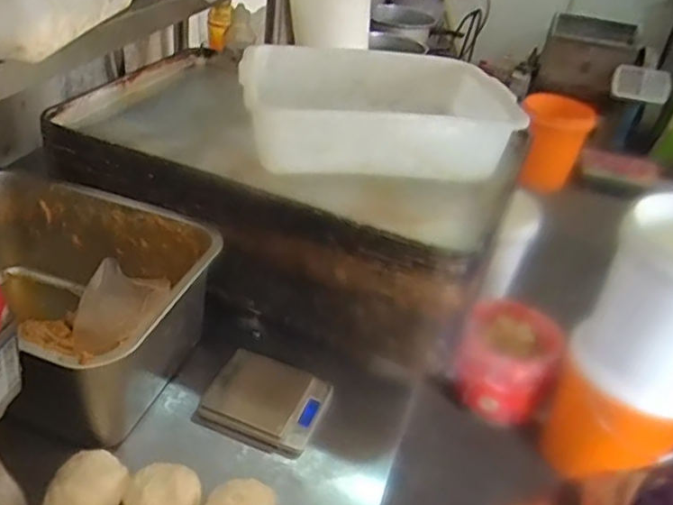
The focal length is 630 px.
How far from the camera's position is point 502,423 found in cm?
182.6

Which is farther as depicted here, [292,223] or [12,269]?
[12,269]

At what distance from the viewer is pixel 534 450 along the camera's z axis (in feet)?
5.912

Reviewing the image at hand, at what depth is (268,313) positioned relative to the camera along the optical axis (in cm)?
83.2

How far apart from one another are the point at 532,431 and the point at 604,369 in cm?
31.2

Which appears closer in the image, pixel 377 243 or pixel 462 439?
pixel 377 243

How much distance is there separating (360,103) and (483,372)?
1042mm

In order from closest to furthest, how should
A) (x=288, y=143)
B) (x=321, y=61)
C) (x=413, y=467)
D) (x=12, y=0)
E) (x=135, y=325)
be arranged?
(x=135, y=325)
(x=12, y=0)
(x=288, y=143)
(x=321, y=61)
(x=413, y=467)

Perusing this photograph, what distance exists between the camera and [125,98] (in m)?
0.940

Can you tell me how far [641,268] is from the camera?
1.421m

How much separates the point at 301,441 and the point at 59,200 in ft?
1.379

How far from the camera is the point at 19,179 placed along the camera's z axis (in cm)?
77.4

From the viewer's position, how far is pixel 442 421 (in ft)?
5.857

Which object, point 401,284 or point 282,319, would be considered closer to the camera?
point 401,284

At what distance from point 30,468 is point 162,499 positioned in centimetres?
18.2

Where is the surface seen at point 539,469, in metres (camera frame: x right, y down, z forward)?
(0.529, 0.570, 1.706)

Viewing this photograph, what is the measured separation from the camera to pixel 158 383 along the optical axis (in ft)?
2.260

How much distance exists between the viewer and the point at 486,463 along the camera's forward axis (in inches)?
66.11

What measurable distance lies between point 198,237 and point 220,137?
245mm

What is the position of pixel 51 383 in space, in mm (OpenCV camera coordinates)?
(-295, 136, 630)

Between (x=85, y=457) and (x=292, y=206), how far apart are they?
0.337 meters

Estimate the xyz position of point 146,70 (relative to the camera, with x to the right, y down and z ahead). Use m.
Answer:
(-0.312, -0.297, 1.012)

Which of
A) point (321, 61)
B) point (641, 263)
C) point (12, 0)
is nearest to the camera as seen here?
point (12, 0)
